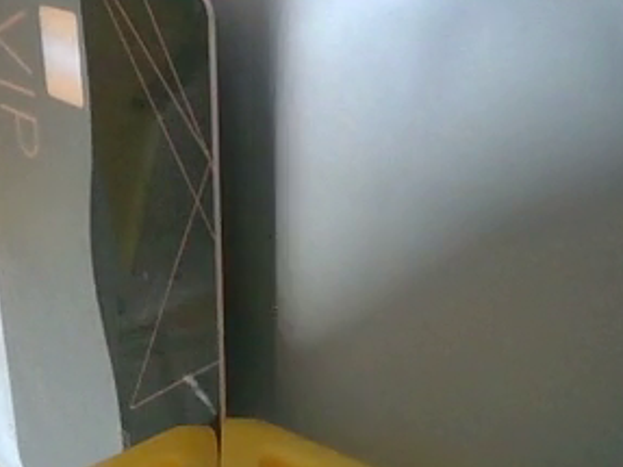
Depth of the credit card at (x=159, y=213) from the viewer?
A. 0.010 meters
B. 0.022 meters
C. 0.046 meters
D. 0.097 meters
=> D.
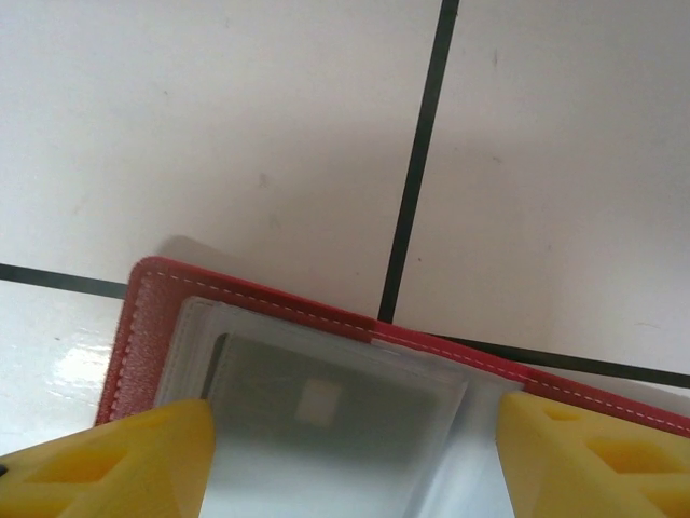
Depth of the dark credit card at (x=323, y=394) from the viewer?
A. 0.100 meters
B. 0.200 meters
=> A.
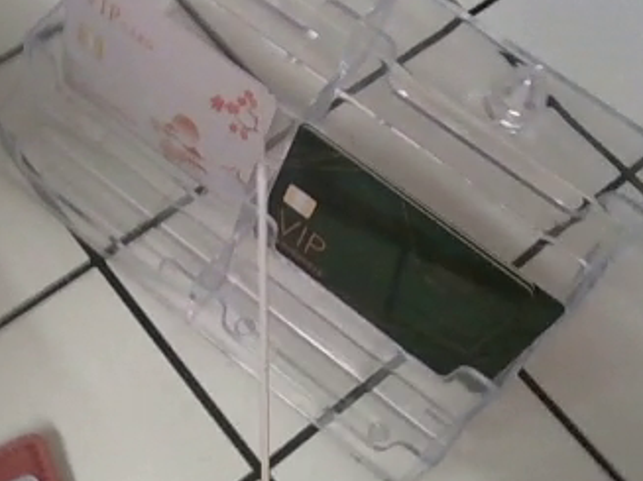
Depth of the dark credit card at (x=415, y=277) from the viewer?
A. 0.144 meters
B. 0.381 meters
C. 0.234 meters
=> C.
